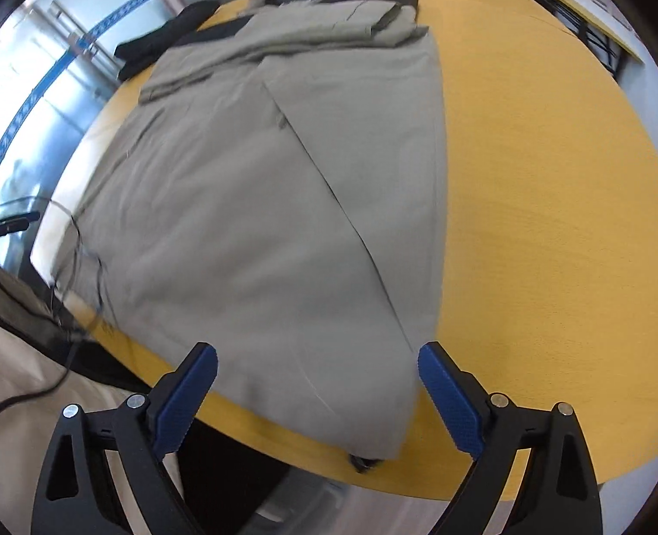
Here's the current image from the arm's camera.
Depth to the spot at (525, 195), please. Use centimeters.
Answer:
roughly 16.7 cm
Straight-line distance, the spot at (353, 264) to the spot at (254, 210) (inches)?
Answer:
roughly 3.6 in
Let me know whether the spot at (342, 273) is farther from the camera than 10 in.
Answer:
no
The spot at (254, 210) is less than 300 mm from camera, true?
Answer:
yes
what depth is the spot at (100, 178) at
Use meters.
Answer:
roughly 0.309 m
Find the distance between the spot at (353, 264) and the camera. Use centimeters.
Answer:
roughly 17.9 cm
